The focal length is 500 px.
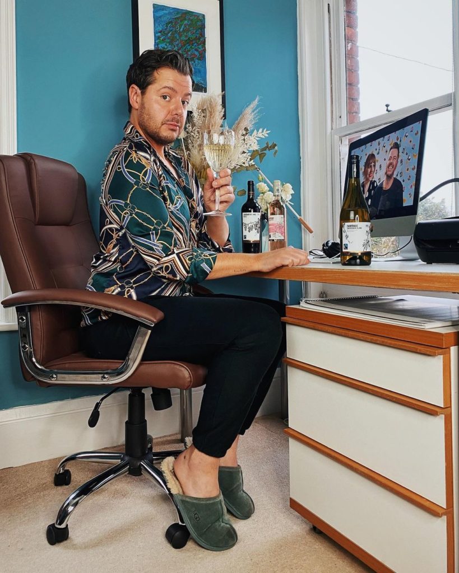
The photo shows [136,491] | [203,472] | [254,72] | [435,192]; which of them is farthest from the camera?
[254,72]

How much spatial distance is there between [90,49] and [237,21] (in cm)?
75

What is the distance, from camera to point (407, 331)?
1035 millimetres

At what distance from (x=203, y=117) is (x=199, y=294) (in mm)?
740

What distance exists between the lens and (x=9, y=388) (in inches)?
75.2

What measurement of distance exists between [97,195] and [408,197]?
1225 millimetres

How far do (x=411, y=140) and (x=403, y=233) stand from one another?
0.92ft

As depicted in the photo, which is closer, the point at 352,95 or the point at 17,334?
the point at 17,334

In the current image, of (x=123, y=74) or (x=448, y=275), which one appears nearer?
(x=448, y=275)

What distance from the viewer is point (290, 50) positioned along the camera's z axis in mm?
2486

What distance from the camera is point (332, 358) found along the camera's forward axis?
1.24 metres

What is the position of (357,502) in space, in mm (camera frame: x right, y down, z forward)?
(306, 517, 1184)

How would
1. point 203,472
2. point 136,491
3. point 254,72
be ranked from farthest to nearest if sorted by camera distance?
1. point 254,72
2. point 136,491
3. point 203,472

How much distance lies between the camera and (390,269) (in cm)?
109

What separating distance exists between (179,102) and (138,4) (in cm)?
74

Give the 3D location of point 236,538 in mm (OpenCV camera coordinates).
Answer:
(20, 691, 1357)

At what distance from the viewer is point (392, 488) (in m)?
1.07

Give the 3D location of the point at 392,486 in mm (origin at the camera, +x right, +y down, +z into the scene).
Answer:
(352, 434, 1074)

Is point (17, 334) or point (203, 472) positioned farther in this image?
point (17, 334)

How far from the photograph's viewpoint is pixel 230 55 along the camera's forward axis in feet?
7.64

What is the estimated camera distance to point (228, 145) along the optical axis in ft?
5.28

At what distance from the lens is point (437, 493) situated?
979mm

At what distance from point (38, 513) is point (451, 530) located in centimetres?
121
